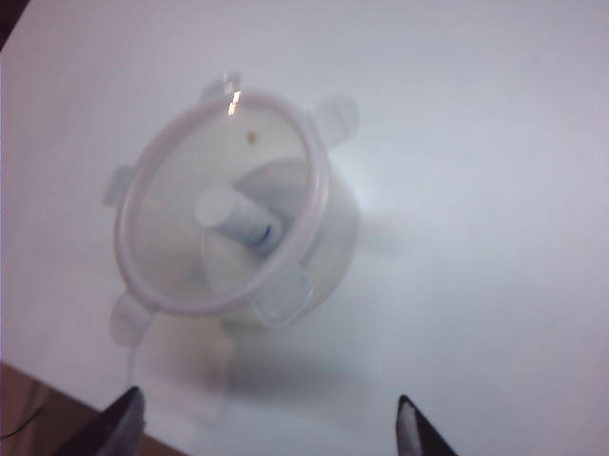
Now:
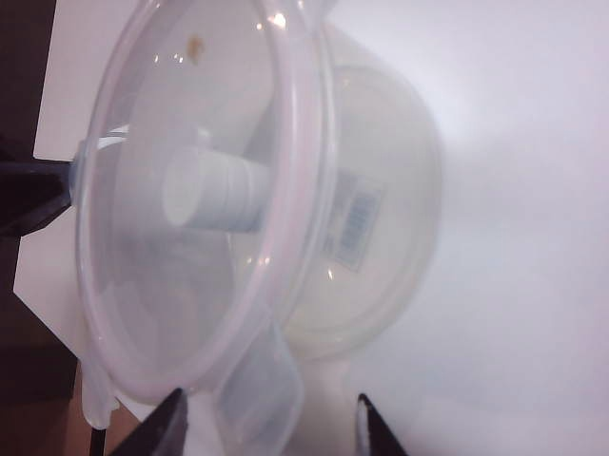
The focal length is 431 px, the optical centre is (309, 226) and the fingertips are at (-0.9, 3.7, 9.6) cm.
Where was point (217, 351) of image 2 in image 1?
[262, 278]
